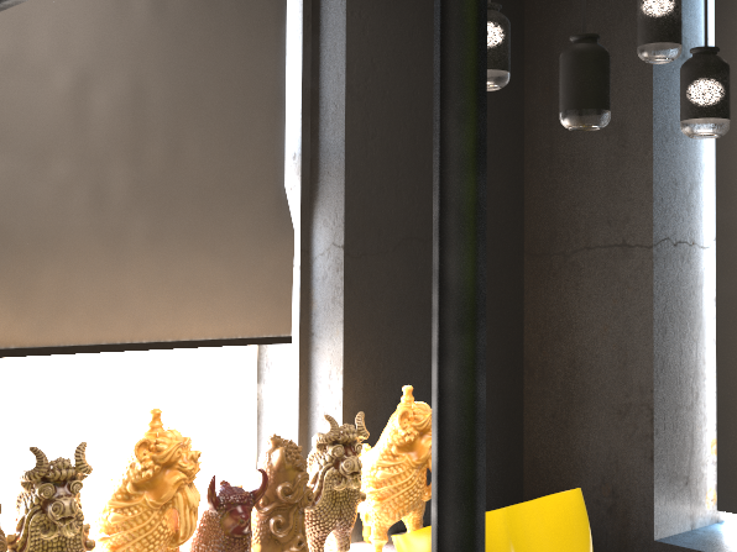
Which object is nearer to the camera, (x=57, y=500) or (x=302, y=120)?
(x=57, y=500)

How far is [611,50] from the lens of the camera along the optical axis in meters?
4.72

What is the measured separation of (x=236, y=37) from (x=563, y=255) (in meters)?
1.76

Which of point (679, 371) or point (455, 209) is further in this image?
point (679, 371)

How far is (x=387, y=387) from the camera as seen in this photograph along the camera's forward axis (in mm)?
4500

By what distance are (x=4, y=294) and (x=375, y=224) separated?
152 cm

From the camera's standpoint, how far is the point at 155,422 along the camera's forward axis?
3.30 meters

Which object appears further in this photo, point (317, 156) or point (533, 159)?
point (533, 159)

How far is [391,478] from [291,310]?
2.84 ft

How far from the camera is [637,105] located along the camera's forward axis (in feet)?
15.2

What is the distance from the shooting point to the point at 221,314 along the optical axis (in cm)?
420

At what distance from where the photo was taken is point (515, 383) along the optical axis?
16.5ft

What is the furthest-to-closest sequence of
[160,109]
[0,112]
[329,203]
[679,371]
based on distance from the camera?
[679,371] > [329,203] > [160,109] > [0,112]

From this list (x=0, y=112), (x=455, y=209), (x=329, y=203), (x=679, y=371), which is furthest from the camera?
(x=679, y=371)

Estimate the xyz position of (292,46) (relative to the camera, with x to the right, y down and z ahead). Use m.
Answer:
(-0.32, -0.96, 4.49)

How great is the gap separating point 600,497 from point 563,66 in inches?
103

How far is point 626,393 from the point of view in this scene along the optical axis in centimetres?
468

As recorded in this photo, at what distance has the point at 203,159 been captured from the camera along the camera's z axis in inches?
163

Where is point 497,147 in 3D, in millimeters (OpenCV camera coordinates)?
(584, -583, 4948)

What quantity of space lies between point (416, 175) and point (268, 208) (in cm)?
67

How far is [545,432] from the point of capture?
4.99 meters

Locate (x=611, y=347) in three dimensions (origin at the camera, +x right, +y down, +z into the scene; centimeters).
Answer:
(104, 30, 473)

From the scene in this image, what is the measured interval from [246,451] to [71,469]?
63.7 inches
